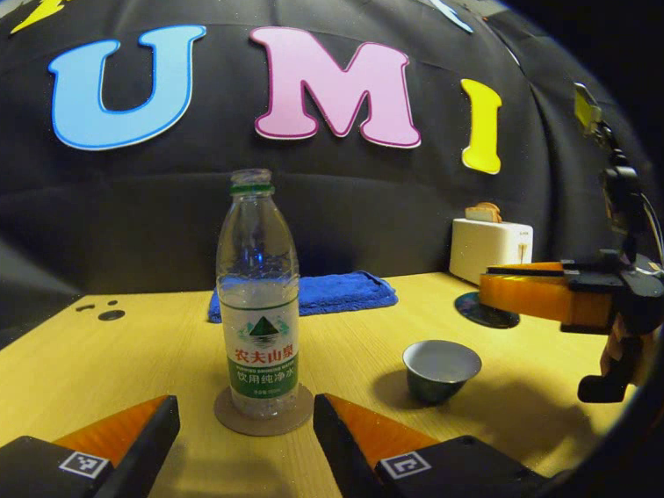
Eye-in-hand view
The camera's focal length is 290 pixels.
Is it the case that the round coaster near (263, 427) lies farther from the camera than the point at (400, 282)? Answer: No
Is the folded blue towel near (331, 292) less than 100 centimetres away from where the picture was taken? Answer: Yes
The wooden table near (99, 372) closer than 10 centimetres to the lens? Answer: No
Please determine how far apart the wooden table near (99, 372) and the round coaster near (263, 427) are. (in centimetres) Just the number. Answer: 21.8
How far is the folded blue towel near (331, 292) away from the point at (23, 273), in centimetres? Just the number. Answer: 67.2
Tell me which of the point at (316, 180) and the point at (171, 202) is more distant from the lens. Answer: point at (316, 180)
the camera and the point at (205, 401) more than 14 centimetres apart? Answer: Yes
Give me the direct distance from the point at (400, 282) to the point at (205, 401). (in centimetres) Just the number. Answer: 49.7
